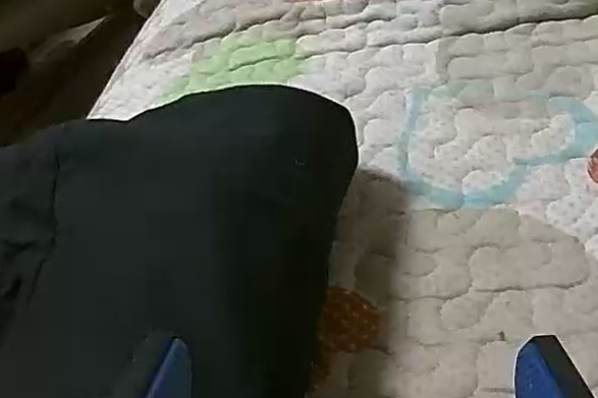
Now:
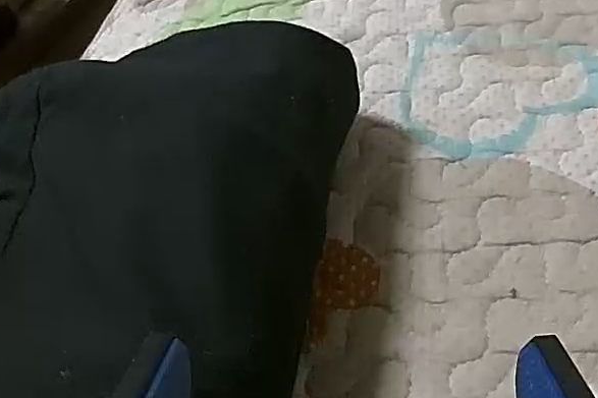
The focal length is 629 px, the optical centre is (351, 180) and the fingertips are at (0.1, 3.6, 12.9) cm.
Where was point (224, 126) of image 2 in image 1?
[232, 183]
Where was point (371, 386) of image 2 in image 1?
out of view
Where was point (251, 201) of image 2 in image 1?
[258, 256]
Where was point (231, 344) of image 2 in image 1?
[246, 391]
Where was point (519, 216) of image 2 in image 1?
[508, 263]
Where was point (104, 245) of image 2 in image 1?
[124, 296]
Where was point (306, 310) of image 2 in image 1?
[310, 352]
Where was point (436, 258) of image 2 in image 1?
[431, 303]
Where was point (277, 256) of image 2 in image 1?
[283, 306]
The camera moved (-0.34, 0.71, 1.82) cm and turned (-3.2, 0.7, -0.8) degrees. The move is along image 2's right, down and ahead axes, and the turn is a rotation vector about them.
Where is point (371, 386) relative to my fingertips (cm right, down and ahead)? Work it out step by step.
Match in image 1: out of view, so can't triangulate
Estimated depth ≈ 19.3 cm
Right of the camera ≈ 0.6 cm
Down from the camera ≈ 6.6 cm
Offset = (right, down, depth) - fingertips = (0.6, 6.6, 19.3) - (0.1, 3.6, 12.9) = (0.5, 3.0, 6.4) cm
Would closing now pinch that exact spot? no
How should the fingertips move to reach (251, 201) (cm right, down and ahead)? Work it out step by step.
Match in image 1: (258, 256)
Lens distortion: too large to triangulate
Estimated depth ≈ 18.7 cm
Right of the camera = (x - centre x) * depth / focal length = (251 - 351) * 18.7 / 629 = -3.0 cm
Down from the camera = (y - centre y) * depth / focal length = (201 - 180) * 18.7 / 629 = 0.6 cm
Offset = (right, down, depth) - fingertips = (-3.0, 0.6, 18.7) - (0.1, 3.6, 12.9) = (-3.1, -3.0, 5.8) cm
Would closing now pinch that exact spot? no
